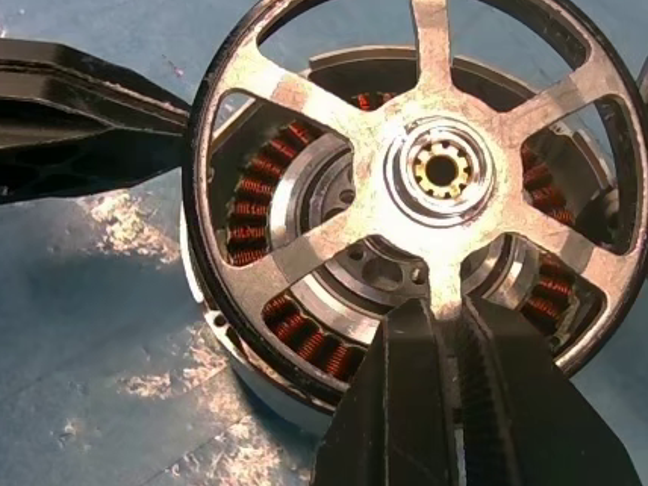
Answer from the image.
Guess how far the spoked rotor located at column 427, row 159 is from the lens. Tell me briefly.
Roughly 0.096m from the viewpoint.
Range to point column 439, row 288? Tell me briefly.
About 0.095m from the camera.
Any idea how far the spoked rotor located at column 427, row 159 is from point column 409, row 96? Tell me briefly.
0.011m
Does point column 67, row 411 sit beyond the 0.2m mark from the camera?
no
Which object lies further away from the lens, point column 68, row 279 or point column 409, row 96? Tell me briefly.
That's point column 68, row 279.
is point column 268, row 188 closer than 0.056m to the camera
no
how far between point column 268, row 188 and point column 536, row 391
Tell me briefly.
Close to 0.070m.
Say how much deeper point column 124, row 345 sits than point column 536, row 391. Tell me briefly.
Point column 124, row 345 is 0.082m farther back.
